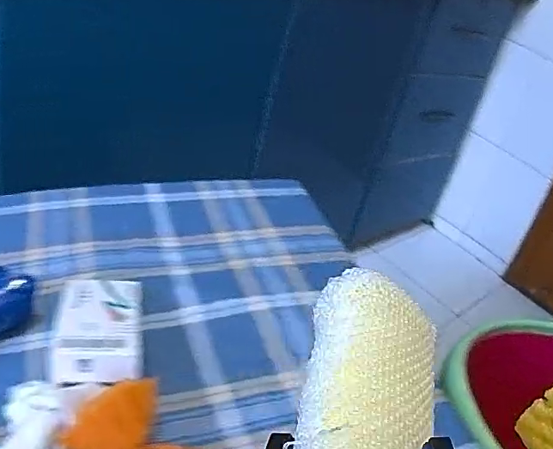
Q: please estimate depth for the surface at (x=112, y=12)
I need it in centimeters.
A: 62.2 cm
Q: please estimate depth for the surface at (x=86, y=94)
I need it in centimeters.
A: 66.7 cm
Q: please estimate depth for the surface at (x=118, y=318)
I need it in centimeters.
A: 29.7 cm
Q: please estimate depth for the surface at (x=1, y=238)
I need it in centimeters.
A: 38.1 cm
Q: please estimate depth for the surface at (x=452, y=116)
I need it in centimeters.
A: 134.3 cm
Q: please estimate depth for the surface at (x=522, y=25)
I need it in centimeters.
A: 125.3 cm
